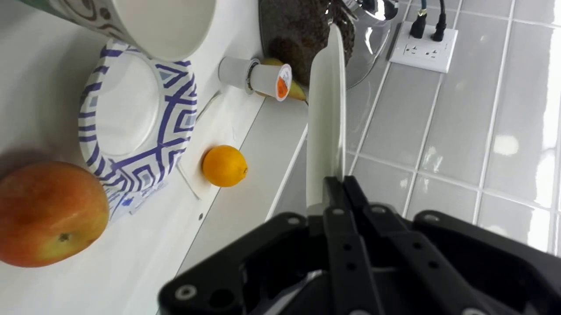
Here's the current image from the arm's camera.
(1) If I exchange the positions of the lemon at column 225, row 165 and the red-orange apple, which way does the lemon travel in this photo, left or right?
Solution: left
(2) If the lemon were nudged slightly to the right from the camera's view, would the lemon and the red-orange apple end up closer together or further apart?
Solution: further apart
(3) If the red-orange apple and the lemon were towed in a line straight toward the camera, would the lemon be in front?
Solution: no
